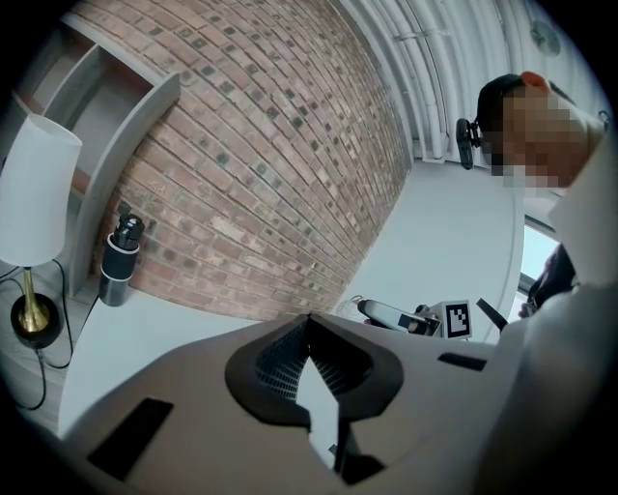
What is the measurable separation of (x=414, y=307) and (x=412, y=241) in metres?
0.523

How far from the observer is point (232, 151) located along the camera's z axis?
37.9 cm

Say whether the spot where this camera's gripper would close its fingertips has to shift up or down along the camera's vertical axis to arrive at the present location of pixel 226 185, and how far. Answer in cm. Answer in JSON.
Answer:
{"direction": "up", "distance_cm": 24.2}

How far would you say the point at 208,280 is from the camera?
0.470 meters

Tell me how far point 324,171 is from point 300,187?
15.2 cm

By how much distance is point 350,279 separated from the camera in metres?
1.154

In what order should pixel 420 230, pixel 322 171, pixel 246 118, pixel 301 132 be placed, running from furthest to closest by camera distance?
pixel 420 230 > pixel 322 171 > pixel 301 132 > pixel 246 118

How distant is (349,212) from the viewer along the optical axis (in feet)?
2.736

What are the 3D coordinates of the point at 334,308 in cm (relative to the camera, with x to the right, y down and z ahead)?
(22.7, 53.9, 115.6)

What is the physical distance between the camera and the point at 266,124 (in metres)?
0.405

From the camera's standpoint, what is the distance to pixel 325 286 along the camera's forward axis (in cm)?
95.9

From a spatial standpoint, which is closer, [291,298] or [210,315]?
[210,315]

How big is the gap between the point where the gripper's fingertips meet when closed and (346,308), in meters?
0.643

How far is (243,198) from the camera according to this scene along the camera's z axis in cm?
45.9

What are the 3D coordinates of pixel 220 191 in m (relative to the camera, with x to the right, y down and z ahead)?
(-0.273, -0.167, 0.405)

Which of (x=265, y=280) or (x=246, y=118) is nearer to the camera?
(x=246, y=118)

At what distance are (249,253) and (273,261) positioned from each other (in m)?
0.120

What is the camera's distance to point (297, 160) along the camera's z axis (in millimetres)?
526

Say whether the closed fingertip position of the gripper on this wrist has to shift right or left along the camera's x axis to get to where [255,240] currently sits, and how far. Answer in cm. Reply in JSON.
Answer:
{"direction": "left", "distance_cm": 20.7}

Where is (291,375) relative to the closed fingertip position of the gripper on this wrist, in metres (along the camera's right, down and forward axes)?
(-0.019, 0.039, -0.028)

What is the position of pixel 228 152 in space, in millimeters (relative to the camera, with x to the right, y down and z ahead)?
(-244, -285, 373)

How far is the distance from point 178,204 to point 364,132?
3.124 feet

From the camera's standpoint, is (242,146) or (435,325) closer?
(435,325)

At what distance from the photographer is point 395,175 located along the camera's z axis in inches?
42.58

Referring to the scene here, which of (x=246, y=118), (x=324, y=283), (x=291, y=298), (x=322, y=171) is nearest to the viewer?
(x=246, y=118)

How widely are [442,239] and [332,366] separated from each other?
134.7 cm

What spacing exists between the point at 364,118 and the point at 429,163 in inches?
45.67
